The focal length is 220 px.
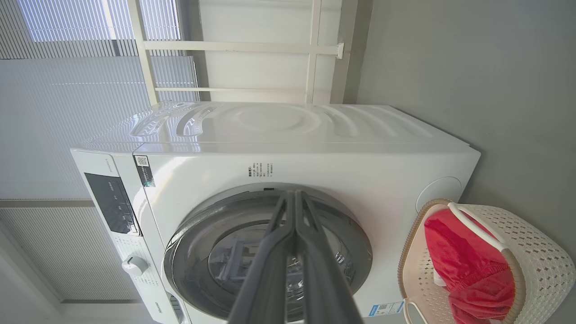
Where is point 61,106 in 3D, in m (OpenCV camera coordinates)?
(-1.201, -0.298, 1.109)

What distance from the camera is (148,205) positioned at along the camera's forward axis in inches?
16.55

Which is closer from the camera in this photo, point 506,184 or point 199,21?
point 506,184

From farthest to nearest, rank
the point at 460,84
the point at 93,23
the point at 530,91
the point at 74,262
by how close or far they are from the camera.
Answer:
the point at 74,262, the point at 93,23, the point at 460,84, the point at 530,91

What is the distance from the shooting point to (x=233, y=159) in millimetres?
391

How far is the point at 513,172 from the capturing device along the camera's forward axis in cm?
38.6

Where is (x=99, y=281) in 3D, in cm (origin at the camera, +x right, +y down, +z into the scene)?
(-148.5, 93.4, 166.1)

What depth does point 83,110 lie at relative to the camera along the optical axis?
3.706 ft

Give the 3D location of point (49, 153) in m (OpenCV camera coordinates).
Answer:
(-1.382, -0.057, 1.206)

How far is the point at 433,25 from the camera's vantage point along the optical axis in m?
0.580

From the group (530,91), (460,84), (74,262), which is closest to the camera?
(530,91)

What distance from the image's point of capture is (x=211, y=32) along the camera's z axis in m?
1.008

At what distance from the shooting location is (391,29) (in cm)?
78.8

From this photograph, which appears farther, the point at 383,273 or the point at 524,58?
the point at 383,273

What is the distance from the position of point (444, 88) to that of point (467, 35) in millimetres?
123

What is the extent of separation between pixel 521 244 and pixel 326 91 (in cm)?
99.8

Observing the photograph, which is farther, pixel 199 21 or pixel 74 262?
pixel 74 262

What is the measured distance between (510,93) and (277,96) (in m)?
0.897

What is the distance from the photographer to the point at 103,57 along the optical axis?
1.035 meters

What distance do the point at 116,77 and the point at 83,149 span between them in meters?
0.955

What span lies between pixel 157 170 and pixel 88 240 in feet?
5.495

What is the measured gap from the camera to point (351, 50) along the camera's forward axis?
0.986m

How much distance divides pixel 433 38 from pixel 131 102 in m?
1.335
